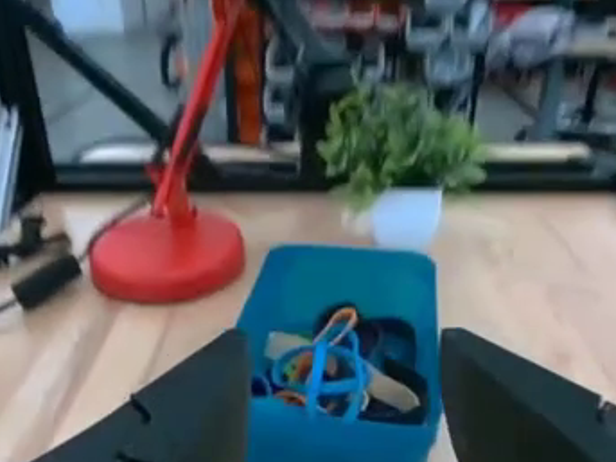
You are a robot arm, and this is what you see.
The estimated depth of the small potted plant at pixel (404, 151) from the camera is 52 centimeters.
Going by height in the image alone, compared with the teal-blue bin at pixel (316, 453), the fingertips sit higher.
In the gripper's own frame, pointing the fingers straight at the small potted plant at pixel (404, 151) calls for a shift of 9 centimeters right and 4 centimeters down.
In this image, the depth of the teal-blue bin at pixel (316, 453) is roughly 32 centimeters.
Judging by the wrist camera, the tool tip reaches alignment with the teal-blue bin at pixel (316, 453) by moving down.
